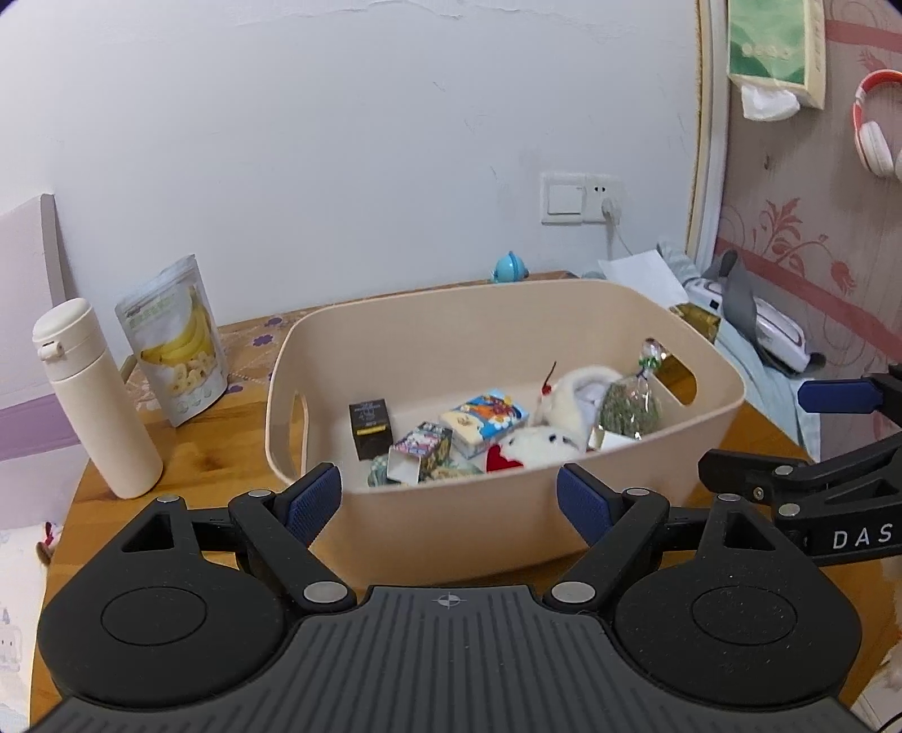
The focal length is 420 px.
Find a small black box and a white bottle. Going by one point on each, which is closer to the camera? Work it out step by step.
Small black box: at (371, 426), depth ≈ 33.1 cm
White bottle: at (105, 428), depth ≈ 25.5 cm
Compare the depths: 25.5 < 33.1
Answer: white bottle
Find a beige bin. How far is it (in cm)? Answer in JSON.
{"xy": [424, 352], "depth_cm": 36.4}
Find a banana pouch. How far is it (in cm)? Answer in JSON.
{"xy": [167, 322], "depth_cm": 35.5}
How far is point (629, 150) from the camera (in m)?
0.650
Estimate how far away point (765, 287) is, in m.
0.651
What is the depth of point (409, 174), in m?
0.566
